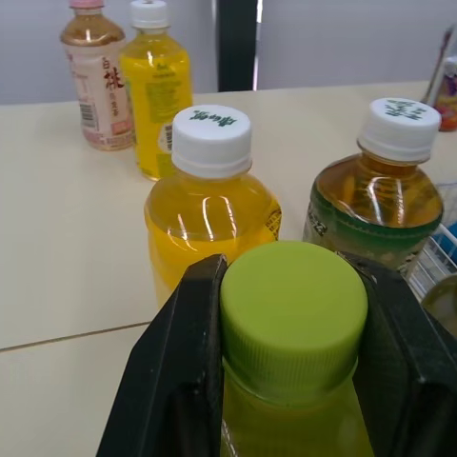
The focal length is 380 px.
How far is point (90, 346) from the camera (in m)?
0.24
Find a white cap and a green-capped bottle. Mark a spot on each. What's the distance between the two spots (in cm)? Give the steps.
White cap: pixel (398, 132), depth: about 15.0 cm
Green-capped bottle: pixel (375, 208), depth: about 16.7 cm
Gap in the image plane: about 3.0 cm
Depth gap = 16.7 - 15.0 = 1.7 cm
Total distance = sqrt(gap in the image plane^2 + depth gap^2) = sqrt(3.0^2 + 1.7^2) = 3.4 cm
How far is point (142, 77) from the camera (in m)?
0.32
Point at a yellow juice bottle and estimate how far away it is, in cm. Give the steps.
Location: (155, 64)
Edges: (127, 93), (189, 82)
Apparent span = sqrt((189 - 127)^2 + (93 - 82)^2) = 63 px
True span: about 5.5 cm
Distance from the camera = focal length * true span / apparent span = 380 * 5.5 / 63 = 33.2 cm
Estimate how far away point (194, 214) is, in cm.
15.0
